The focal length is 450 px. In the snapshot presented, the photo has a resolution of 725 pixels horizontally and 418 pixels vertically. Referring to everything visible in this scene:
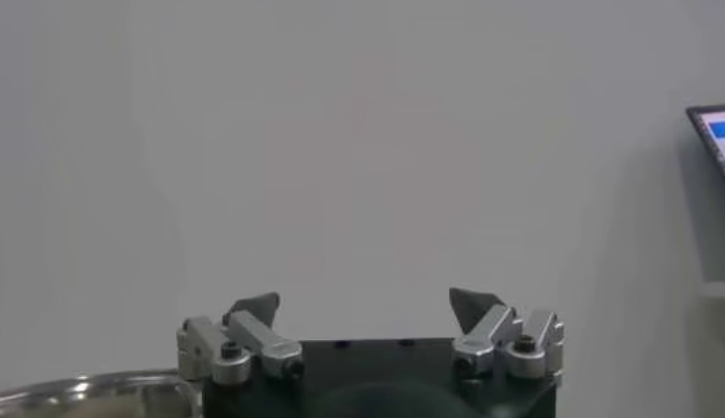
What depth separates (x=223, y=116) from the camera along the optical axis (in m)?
0.682

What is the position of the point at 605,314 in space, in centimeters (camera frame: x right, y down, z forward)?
(34.1, 14.8, 63.6)

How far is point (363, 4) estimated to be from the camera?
2.249 ft

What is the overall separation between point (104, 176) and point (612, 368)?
0.791 meters

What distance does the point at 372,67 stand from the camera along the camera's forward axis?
2.226ft

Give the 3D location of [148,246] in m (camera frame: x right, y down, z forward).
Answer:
(-0.325, 0.056, 0.672)

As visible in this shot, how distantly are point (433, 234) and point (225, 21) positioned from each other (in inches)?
17.90

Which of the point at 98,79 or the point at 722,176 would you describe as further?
the point at 98,79

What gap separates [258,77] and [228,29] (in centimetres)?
9.1

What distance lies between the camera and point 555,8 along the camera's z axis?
2.271ft

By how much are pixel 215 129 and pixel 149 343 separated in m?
0.332

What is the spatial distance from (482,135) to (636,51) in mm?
279

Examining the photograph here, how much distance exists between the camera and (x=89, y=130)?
684 mm

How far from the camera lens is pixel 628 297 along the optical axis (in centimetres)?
64.0

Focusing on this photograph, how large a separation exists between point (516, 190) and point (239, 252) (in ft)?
1.376

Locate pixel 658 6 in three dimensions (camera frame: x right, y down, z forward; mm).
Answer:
(463, -317, 700)

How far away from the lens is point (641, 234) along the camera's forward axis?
2.144ft

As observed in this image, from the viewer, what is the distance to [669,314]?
25.07 inches

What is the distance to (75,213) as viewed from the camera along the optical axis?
670 mm
